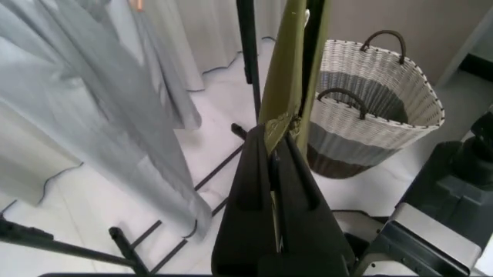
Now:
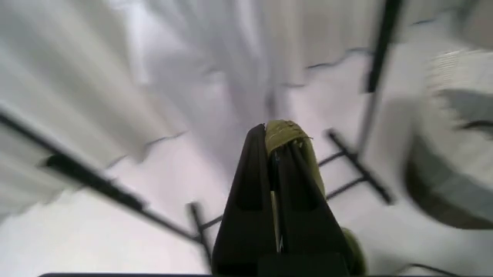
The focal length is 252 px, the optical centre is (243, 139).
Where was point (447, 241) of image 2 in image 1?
[337, 190]
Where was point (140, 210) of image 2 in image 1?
[47, 242]
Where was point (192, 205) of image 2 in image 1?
[113, 230]
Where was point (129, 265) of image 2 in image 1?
out of view
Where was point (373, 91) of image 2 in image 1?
[253, 81]
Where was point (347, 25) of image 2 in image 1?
[230, 31]
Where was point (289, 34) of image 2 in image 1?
[177, 43]
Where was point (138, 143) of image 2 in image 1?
[33, 182]
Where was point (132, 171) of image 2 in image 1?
[31, 216]
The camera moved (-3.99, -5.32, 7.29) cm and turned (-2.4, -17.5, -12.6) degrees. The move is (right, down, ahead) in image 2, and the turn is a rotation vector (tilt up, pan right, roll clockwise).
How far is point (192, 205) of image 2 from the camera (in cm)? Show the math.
Match in image 1: (113, 230)
Lens distortion: small
With the camera's turn undone = (113, 230) rotated by (2.4, 17.5, 12.6) degrees = (187, 190)
Disparity in y = 190 - 205 = -15 px
Pixels from centre = 190 - 139 = 51 px
Depth = (focal length * move down - pixels from centre * move ahead) / disparity = (252 * (-5.32) - 51 * 7.29) / (-15) = (-1340.64 - 371.79) / (-15) = -1712.43 / (-15) = 114.2 cm
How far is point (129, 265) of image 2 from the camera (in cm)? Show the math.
Match in image 1: out of view, so can't triangulate
Estimated depth: about 107.6 cm
